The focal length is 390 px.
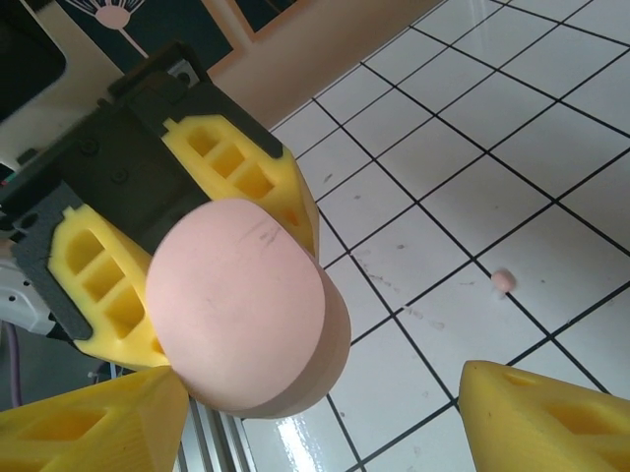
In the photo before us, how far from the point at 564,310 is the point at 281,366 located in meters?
0.35

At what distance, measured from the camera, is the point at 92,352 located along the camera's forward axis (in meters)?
0.10

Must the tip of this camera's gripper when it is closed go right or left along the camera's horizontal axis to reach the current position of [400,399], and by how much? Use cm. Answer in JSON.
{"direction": "right", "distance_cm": 7.7}

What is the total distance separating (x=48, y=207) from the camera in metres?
0.12

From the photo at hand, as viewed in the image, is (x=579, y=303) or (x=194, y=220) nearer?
(x=194, y=220)

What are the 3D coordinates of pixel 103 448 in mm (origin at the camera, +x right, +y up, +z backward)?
(-33, -33, -60)

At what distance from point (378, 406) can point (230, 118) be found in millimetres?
320

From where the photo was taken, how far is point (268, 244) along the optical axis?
0.09 metres

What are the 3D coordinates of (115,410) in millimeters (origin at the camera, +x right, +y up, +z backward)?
(-35, -30, -68)

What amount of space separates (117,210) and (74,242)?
31 mm

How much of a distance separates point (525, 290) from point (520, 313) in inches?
0.90

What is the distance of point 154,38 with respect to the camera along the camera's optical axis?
0.57m

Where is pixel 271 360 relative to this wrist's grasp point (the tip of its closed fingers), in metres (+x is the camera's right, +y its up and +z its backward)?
(-0.011, 0.010, 0.016)

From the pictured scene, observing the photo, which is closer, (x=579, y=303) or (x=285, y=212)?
(x=285, y=212)

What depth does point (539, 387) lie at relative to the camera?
0.243 ft

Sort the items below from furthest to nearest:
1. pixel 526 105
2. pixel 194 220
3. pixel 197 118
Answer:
1. pixel 526 105
2. pixel 197 118
3. pixel 194 220

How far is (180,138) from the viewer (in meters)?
0.12

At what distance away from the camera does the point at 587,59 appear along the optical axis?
0.46 meters

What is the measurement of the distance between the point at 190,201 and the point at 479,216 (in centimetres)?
34.3

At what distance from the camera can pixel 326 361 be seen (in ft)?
0.27

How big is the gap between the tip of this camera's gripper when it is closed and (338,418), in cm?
31.3

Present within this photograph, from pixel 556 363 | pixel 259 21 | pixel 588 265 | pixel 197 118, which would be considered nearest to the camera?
pixel 197 118

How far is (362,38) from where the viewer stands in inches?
27.12

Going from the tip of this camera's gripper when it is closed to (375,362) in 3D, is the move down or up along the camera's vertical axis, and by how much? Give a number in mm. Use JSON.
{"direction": "down", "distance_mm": 87}

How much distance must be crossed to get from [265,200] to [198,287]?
36mm

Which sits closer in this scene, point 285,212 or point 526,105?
point 285,212

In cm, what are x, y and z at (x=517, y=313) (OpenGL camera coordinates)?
(18.5, -6.7, -35.2)
